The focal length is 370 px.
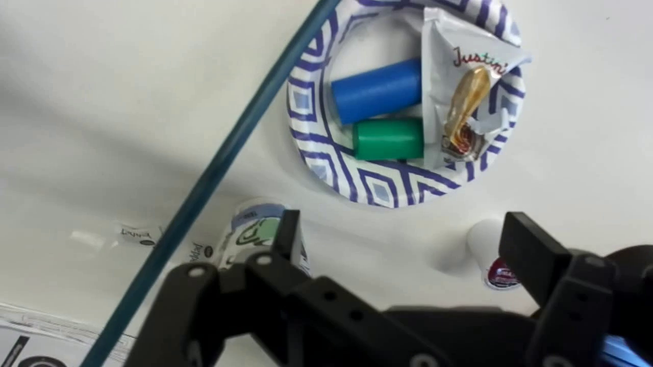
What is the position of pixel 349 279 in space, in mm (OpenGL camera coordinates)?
(20, -90, -354)

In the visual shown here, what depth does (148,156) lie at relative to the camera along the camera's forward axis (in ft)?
0.884

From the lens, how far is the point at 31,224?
11.35 inches

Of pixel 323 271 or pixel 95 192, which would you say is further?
pixel 323 271

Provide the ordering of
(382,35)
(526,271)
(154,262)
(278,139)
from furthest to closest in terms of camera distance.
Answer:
(278,139)
(382,35)
(154,262)
(526,271)

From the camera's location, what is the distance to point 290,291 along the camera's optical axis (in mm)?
94

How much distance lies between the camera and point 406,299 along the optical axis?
376mm

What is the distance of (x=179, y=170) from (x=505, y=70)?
22.6 centimetres

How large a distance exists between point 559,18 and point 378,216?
0.190 metres

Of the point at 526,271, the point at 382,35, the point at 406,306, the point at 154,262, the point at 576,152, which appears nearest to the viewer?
the point at 526,271

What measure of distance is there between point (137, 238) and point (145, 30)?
0.165 meters

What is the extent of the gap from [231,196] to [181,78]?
0.095m

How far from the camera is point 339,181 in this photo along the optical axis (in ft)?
0.832

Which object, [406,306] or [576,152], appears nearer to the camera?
[576,152]

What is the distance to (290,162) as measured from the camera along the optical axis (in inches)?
11.11

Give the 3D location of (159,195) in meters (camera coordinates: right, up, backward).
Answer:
(-0.130, -0.008, -0.287)

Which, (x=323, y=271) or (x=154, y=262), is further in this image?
(x=323, y=271)

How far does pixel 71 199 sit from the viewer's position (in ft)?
0.922

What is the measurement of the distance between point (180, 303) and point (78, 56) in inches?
8.29

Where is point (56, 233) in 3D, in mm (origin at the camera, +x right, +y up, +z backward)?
(-214, -38, -295)

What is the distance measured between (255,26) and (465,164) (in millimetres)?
166

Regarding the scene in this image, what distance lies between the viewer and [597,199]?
33.0cm

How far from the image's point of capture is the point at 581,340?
7.5cm
